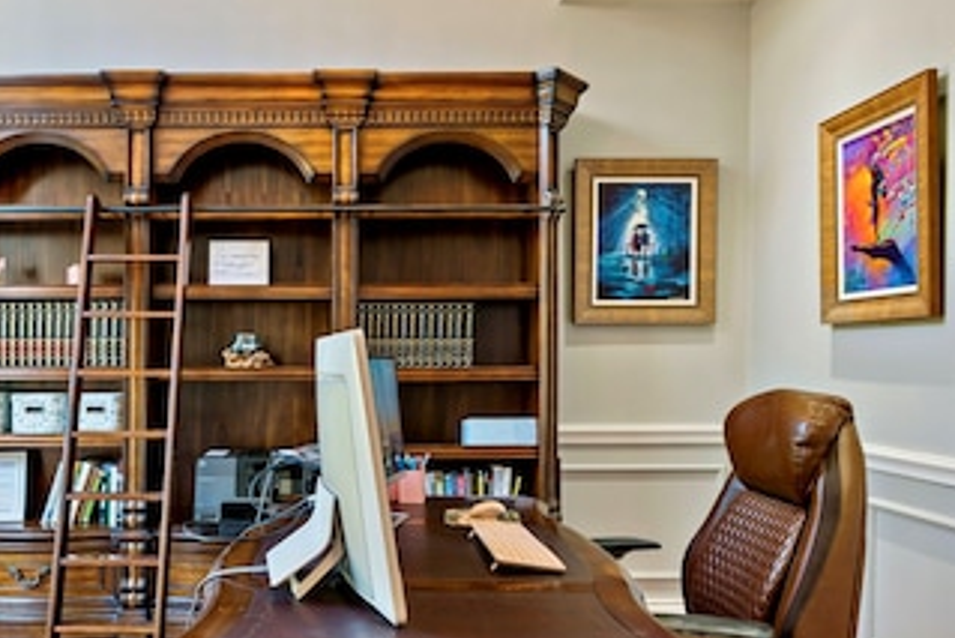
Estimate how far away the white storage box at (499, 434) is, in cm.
357.0
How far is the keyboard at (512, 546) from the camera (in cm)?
171.7
